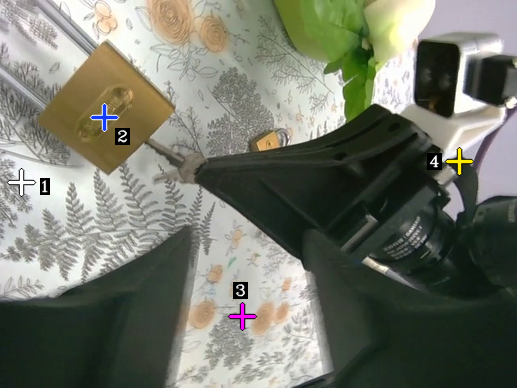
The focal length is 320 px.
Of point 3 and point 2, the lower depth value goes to point 2.
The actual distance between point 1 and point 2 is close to 7 cm.
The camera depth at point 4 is 18 cm.
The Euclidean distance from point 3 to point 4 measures 26 cm.
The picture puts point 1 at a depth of 17 cm.
